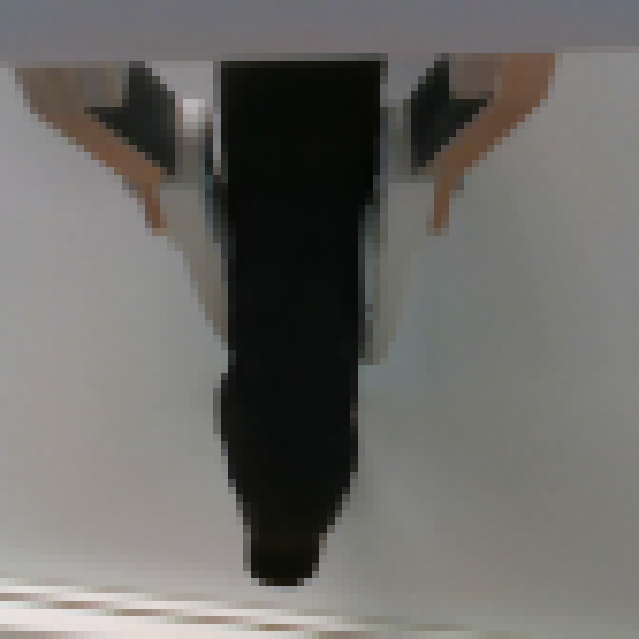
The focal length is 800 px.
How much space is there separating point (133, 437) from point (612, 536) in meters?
0.198

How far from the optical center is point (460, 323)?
0.312m

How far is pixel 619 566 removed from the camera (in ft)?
1.092

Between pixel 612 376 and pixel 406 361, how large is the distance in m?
0.080

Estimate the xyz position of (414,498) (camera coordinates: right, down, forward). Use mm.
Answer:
(36, 72, 326)

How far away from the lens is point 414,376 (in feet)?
1.037

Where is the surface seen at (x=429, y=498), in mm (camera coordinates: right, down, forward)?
(42, 72, 326)

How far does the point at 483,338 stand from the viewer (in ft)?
1.029

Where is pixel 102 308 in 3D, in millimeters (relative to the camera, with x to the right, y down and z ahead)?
(-87, -5, 310)

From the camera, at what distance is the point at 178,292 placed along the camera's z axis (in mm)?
309

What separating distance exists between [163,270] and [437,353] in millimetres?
111

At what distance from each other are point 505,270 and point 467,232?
0.069 feet

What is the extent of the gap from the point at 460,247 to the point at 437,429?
7.4cm

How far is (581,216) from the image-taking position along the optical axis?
0.307 m

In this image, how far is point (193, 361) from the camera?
0.314 meters

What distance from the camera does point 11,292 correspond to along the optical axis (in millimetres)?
307

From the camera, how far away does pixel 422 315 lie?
0.312m

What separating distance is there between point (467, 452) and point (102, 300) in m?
0.156
